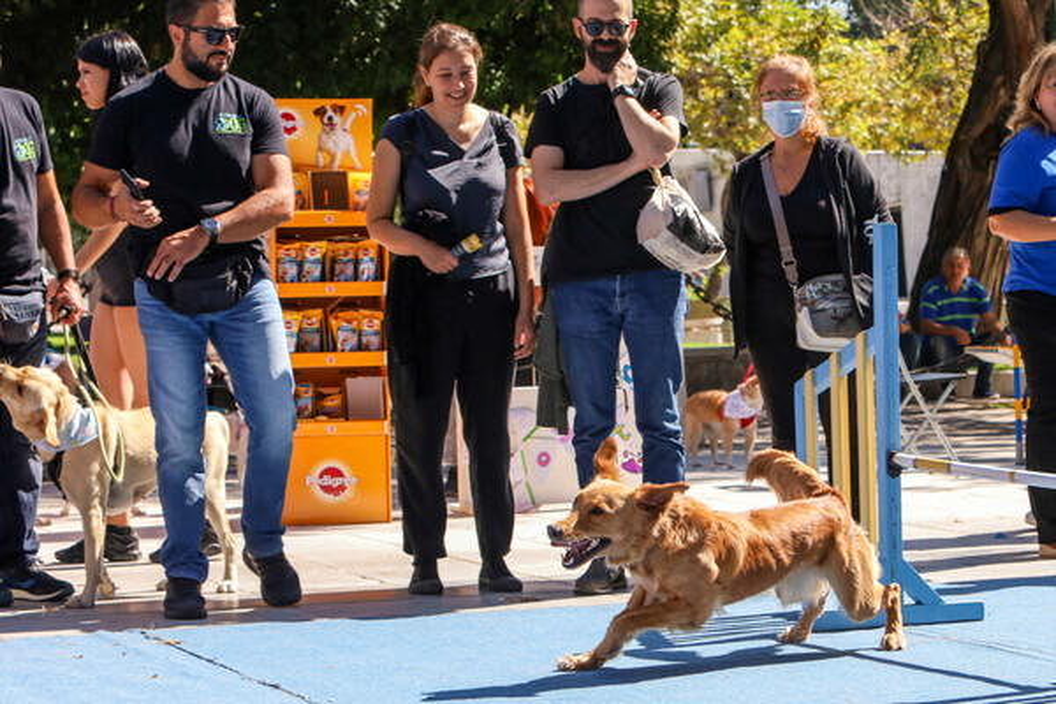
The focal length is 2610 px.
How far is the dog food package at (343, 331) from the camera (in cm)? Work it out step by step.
Opposite edges: (345, 310), (345, 352)
Actual size ≈ 23.3 cm
Apparent size = 352 - 310 = 42 px
Distance from the camera = focal length · actual size / apparent size = 2610 · 23.3 / 42 = 1447.9 cm
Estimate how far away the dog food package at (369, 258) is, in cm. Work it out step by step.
Opposite edges: (368, 240), (367, 281)
Actual size ≈ 23.1 cm
Apparent size = √((368 - 367)² + (281 - 240)²) = 41 px
Distance from the camera = focal length · actual size / apparent size = 2610 · 23.1 / 41 = 1470.5 cm
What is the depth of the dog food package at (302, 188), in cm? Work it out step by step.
Opposite edges: (300, 171), (304, 210)
Actual size ≈ 21.7 cm
Apparent size = √((304 - 300)² + (210 - 171)²) = 39 px
Distance from the camera = focal length · actual size / apparent size = 2610 · 21.7 / 39 = 1452.2 cm
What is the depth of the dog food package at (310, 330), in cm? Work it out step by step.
Opposite edges: (311, 309), (310, 352)
Actual size ≈ 24.1 cm
Apparent size = √((311 - 310)² + (352 - 309)²) = 43 px
Distance from the camera = focal length · actual size / apparent size = 2610 · 24.1 / 43 = 1462.8 cm
